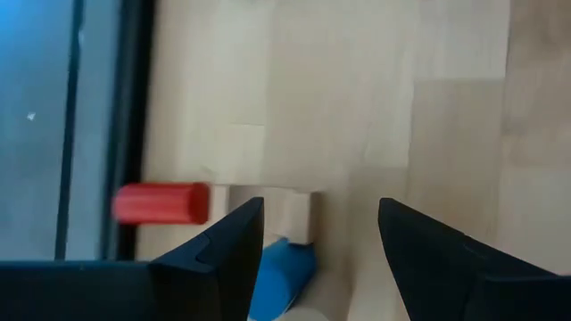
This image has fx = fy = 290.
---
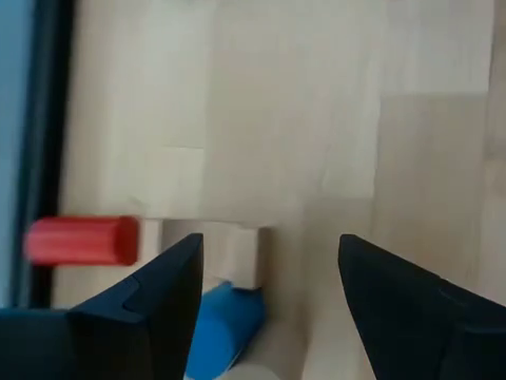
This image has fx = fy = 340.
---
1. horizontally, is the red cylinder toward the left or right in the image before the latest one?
left
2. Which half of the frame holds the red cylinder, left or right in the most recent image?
left
